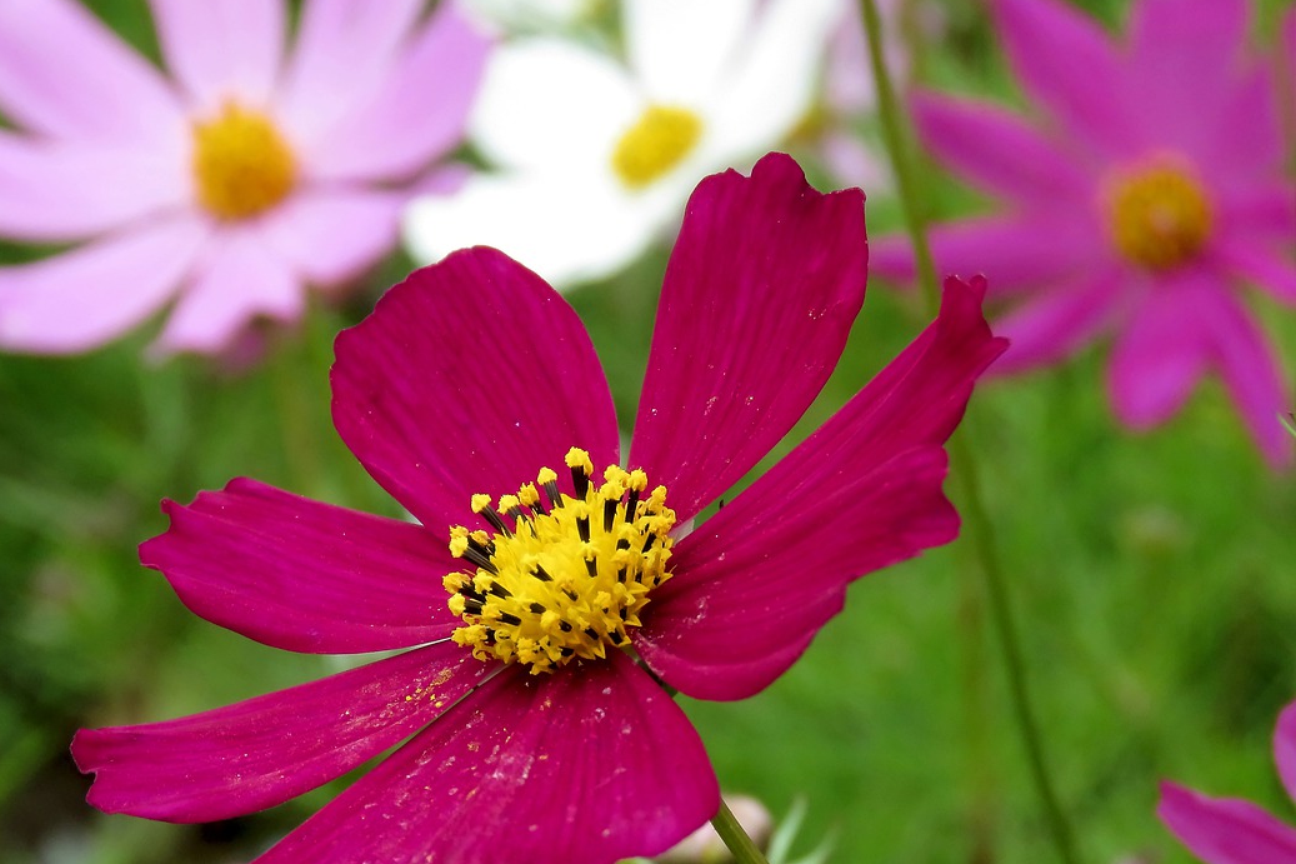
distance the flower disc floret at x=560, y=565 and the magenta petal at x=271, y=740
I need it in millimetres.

About 23 millimetres apart.

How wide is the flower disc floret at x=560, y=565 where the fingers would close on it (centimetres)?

Somewhere near 2 centimetres.

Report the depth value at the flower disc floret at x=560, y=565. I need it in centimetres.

The camera is 18 centimetres from the flower disc floret at x=560, y=565.

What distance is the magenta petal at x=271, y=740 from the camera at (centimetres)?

The depth is 18 centimetres.

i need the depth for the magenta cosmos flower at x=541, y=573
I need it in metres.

It's 0.18 metres away.

